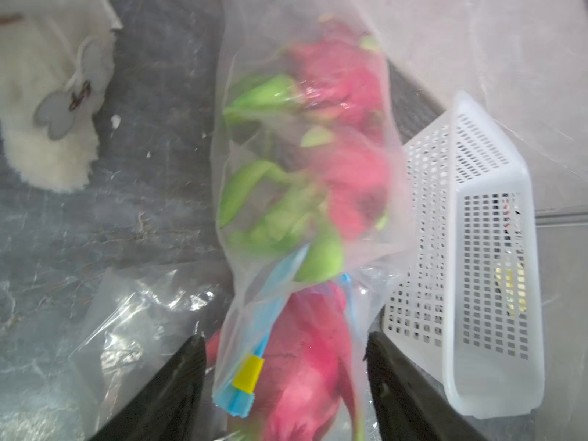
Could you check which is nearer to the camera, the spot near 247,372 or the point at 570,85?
The spot near 247,372
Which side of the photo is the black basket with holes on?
The basket with holes is white, not black, and it's on the right side.
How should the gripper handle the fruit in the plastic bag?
Hold it gently around its middle, so the fruit isn't bruised and its leafy tips don't tear the bag.
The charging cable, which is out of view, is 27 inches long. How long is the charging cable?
27 inches
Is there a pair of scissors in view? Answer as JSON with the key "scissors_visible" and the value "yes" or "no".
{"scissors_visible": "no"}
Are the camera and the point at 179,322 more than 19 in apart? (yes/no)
No
